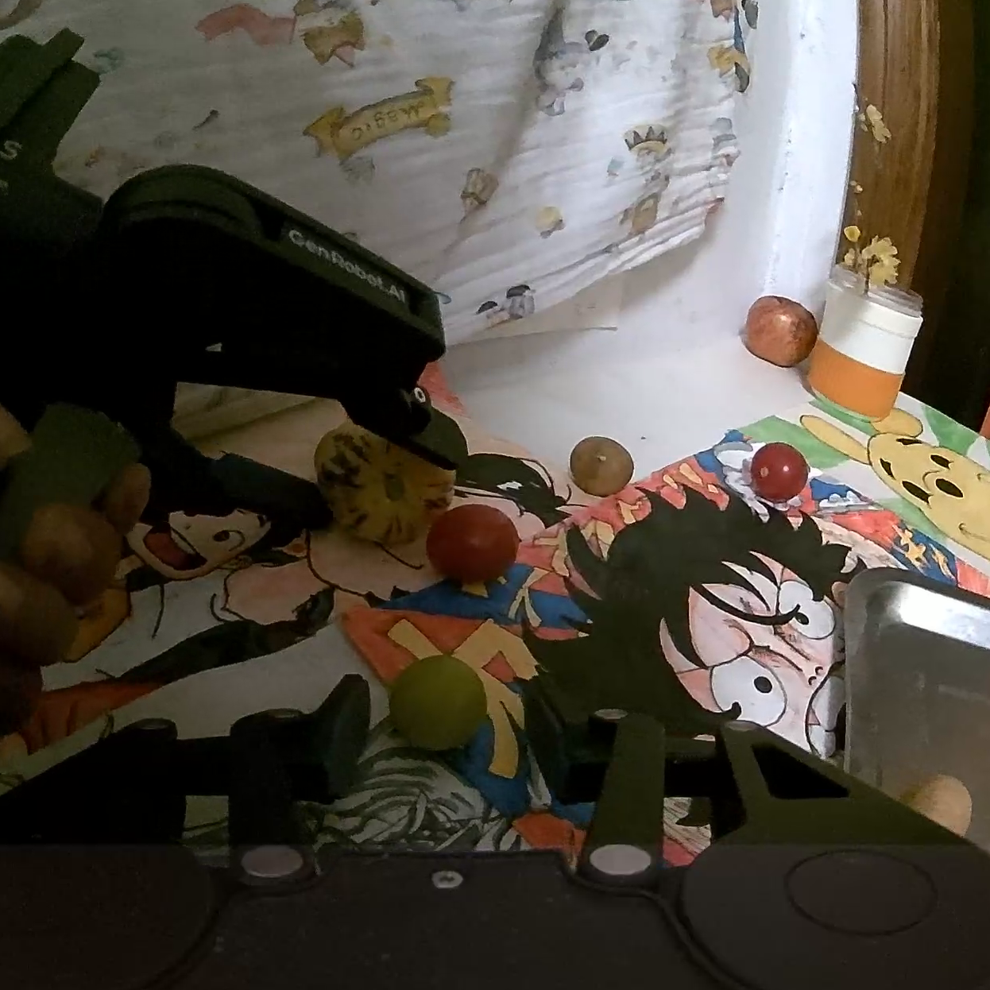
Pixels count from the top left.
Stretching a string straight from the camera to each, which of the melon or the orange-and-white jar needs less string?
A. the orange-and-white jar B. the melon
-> B.
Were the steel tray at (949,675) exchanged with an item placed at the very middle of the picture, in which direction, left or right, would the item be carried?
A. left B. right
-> B.
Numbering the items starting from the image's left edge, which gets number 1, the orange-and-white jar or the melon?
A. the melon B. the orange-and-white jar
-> A.
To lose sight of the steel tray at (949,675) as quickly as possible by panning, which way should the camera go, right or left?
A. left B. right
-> A.
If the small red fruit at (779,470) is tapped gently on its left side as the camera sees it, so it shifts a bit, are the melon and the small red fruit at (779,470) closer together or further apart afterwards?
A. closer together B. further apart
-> B.
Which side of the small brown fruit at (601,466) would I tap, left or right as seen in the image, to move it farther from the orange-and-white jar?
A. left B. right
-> B.
